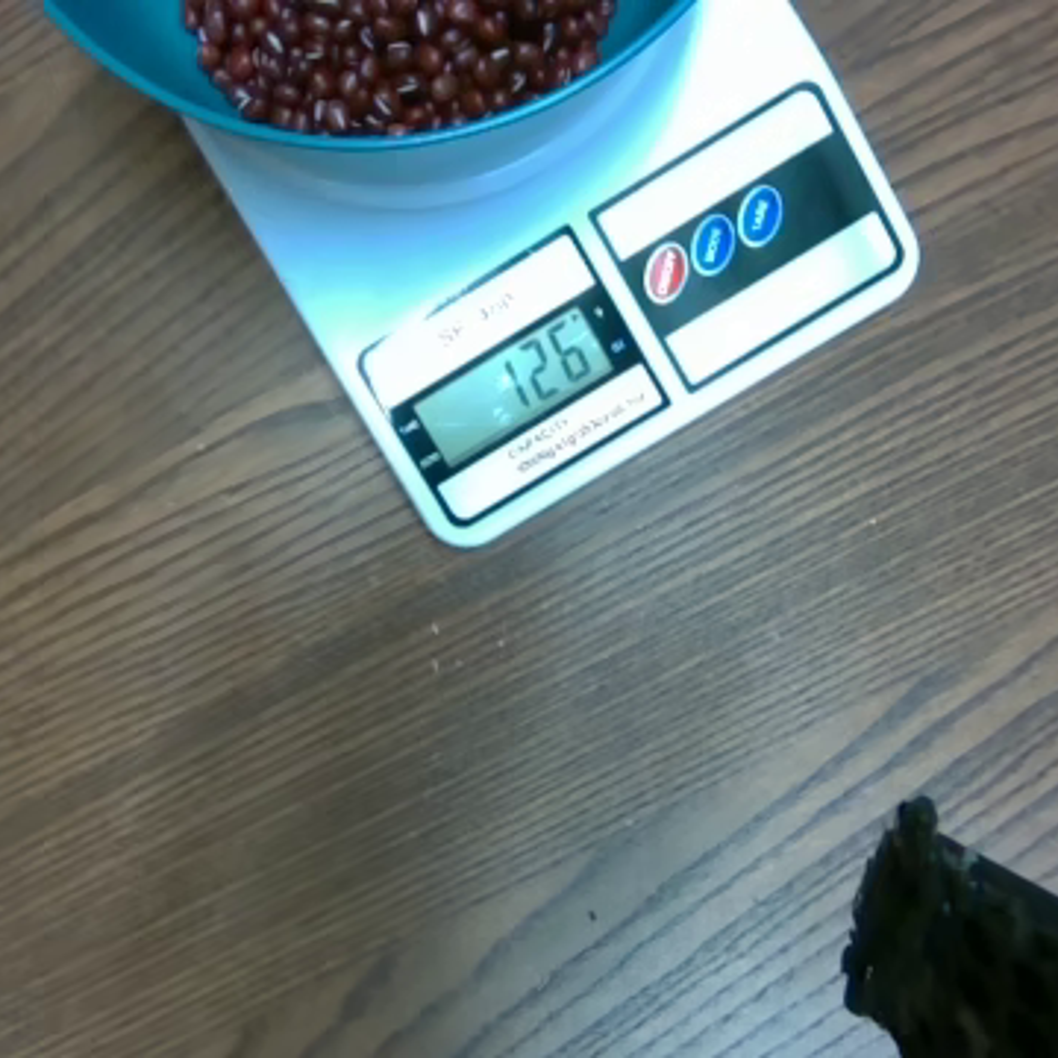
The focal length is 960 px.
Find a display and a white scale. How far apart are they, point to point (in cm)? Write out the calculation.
Display: at (527, 380), depth ≈ 26.0 cm
White scale: at (548, 298), depth ≈ 25.6 cm
Difference across the image ≈ 2.2 cm
Depth difference = 26.0 - 25.6 = 0.4 cm
Distance = sqrt(difference across the image^2 + depth difference^2) = sqrt(2.2^2 + 0.4^2) = 2.2 cm
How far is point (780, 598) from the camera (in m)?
0.274
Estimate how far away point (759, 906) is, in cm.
27.8
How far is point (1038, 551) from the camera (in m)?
0.269
